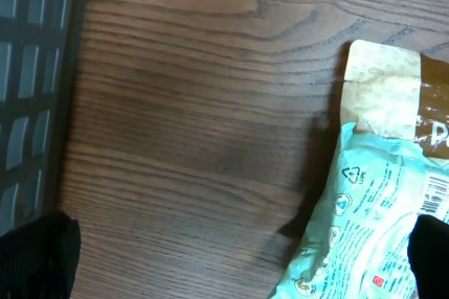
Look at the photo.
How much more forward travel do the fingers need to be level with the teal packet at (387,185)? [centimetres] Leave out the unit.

7.4

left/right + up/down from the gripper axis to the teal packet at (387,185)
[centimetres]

right 8.1 and down 4.2

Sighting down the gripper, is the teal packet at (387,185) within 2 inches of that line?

no

